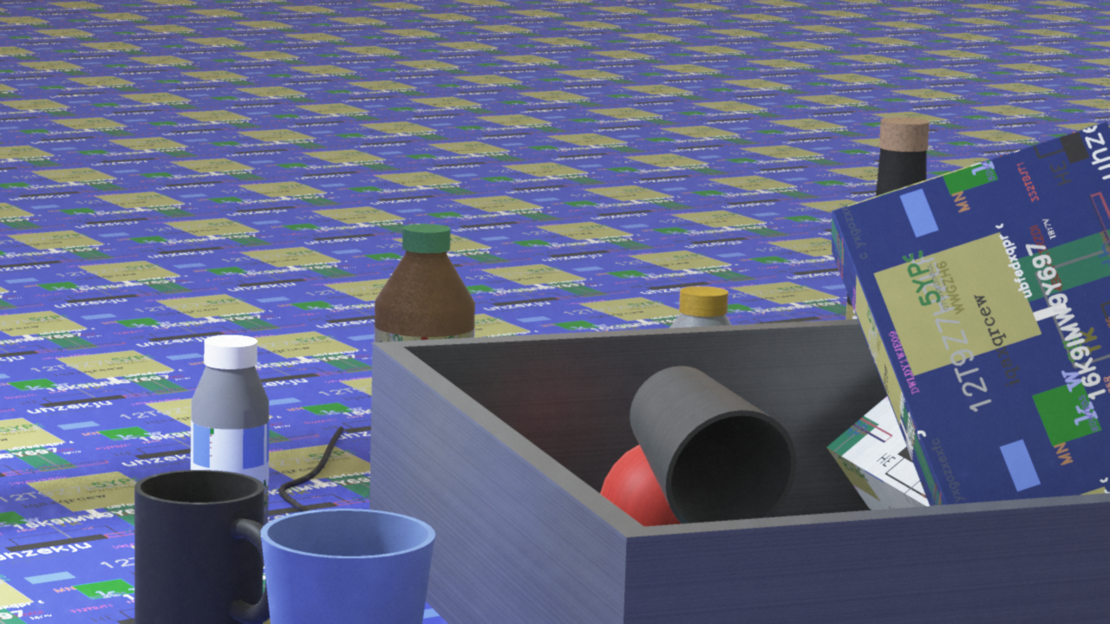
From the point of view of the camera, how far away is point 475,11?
4418 mm

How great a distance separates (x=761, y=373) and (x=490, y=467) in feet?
1.012

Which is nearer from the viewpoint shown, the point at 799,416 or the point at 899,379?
the point at 899,379

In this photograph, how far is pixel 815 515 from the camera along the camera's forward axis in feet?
4.501

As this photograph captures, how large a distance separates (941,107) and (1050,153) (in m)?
2.012

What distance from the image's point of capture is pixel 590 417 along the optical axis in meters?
1.735

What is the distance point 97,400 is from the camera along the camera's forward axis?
2.034 meters

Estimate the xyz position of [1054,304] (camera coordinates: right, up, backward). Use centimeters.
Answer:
(25.9, 0.4, -154.6)

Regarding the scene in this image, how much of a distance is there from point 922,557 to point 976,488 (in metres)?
0.141

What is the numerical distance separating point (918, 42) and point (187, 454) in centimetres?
246.4

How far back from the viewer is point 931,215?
1.570 metres

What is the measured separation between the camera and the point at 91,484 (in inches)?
71.93

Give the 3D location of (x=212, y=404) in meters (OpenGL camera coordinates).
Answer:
(-0.195, -0.053, -1.696)

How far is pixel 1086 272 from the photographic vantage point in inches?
61.07

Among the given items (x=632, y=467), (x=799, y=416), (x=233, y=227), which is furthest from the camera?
(x=233, y=227)

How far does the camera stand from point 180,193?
2.834 m

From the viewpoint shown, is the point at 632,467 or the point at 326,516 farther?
the point at 632,467

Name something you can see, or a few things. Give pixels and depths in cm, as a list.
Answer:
- box (993, 319): 154.6 cm
- cup (719, 456): 157.6 cm
